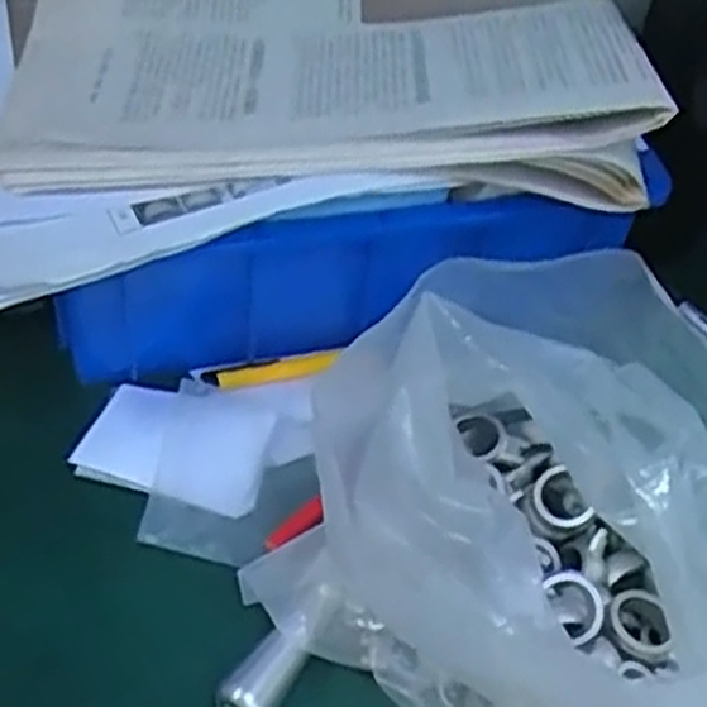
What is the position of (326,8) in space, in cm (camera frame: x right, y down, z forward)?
(-1.3, -16.6, 49.2)

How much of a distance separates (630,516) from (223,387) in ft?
0.643

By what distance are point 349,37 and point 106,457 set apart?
22.5 cm

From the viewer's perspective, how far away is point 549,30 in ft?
1.506

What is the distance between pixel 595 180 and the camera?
0.425 metres

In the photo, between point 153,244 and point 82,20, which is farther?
point 82,20

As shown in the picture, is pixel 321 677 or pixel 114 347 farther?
pixel 114 347

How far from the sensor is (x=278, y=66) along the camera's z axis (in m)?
0.462

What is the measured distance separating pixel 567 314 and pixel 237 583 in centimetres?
16.1

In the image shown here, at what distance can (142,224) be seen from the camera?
0.392 metres

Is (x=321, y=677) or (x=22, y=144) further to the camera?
(x=22, y=144)

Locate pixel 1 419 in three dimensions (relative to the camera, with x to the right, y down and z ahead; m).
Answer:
(-0.154, 0.029, 0.438)

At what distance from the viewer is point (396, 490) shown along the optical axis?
0.337 meters

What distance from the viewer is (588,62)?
43.1cm

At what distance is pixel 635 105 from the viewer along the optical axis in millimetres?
402

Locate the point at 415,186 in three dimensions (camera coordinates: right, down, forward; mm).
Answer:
(26, -69, 418)

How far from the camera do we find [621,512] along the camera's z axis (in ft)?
1.103

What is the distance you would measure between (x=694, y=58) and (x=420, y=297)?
0.200 m

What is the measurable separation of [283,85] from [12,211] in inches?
5.12

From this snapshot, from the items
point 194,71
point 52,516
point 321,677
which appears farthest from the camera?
point 194,71

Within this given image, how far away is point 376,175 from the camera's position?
40.8 cm

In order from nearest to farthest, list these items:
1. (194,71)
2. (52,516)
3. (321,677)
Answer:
(321,677) → (52,516) → (194,71)

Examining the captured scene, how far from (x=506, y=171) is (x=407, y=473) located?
0.151 meters
